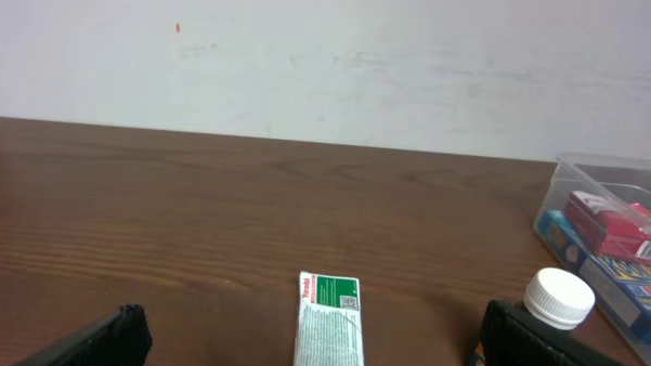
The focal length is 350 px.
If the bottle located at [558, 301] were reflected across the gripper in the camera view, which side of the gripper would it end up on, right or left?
Left
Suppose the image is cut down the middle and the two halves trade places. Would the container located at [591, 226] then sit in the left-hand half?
Yes
